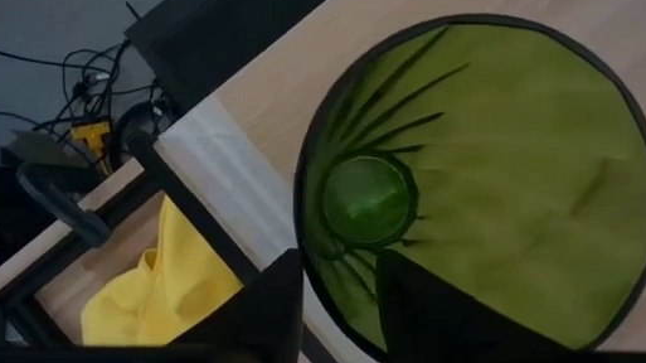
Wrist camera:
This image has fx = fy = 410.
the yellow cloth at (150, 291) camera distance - 35.2 centimeters
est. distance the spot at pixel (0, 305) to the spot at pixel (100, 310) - 9.6 centimeters
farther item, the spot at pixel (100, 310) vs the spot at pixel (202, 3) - The spot at pixel (202, 3)
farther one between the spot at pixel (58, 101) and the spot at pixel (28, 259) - The spot at pixel (58, 101)
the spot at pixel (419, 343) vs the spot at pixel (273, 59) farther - The spot at pixel (273, 59)
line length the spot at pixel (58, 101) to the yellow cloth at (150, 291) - 107.6 centimeters
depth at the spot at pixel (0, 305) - 36.4 centimeters
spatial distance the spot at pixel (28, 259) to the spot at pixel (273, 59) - 32.1 centimeters
